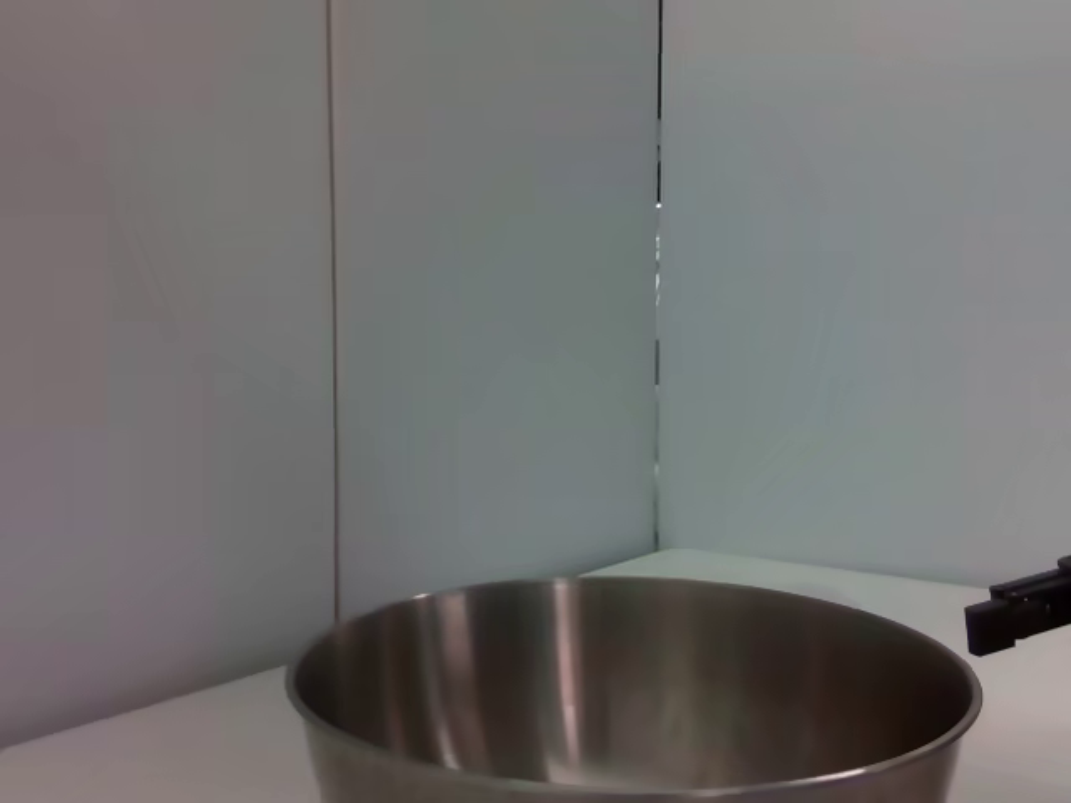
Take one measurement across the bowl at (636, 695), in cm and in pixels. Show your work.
True size ~ 21.1 cm
Edges: (286, 689), (981, 689)
Size in the image = 981 - 286 = 695 px
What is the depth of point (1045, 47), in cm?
76.0
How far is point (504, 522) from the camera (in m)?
0.797
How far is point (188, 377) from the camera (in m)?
0.580
